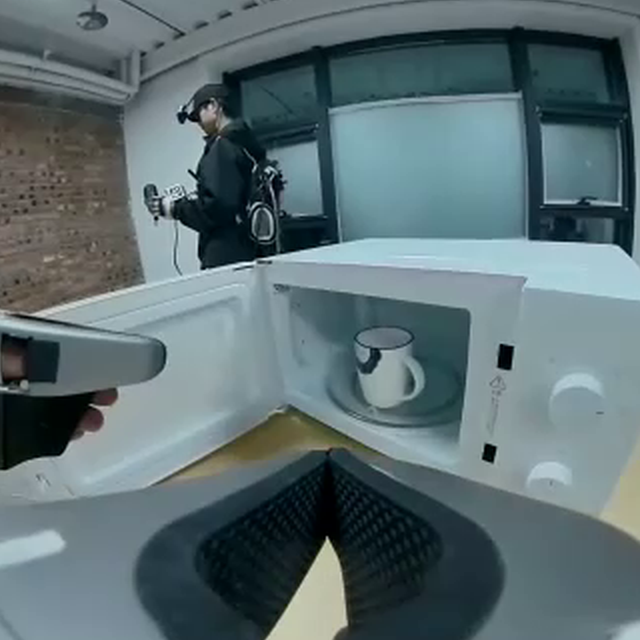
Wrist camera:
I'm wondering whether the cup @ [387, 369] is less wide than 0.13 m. Yes
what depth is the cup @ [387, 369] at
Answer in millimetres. 361 mm
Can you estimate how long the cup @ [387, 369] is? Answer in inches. 4 in
